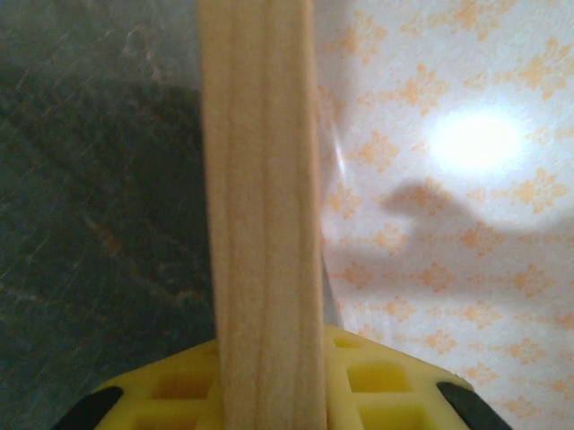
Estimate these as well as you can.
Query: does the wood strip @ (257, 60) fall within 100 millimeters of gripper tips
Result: yes
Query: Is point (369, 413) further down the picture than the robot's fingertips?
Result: yes
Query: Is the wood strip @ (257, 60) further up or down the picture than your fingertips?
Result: up
